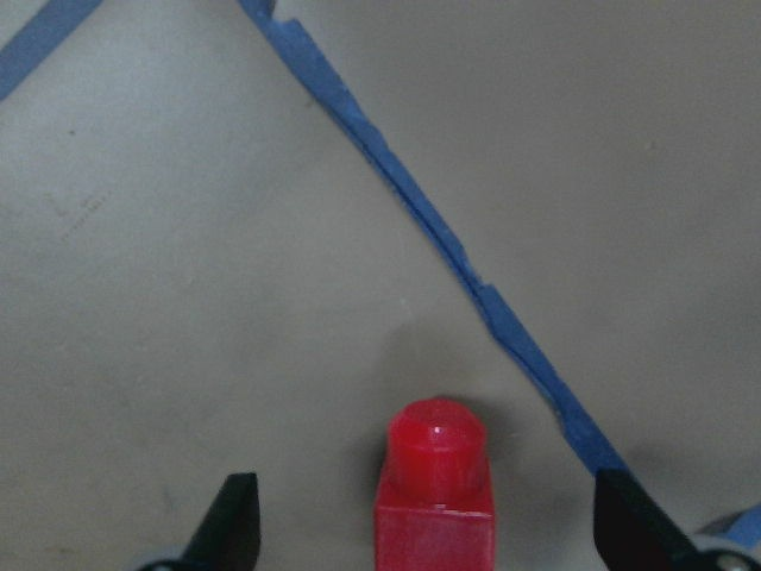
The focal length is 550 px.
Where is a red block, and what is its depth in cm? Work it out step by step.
Location: (434, 500)
Edge pixels: (379, 484), (490, 484)
Size in the image = 490 - 379 = 111 px
True size ≈ 3.0 cm
Distance = focal length × true size / size in the image = 550 × 3.0 / 111 = 14.9 cm
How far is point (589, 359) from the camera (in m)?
0.157
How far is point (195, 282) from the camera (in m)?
0.165
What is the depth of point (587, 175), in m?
0.146
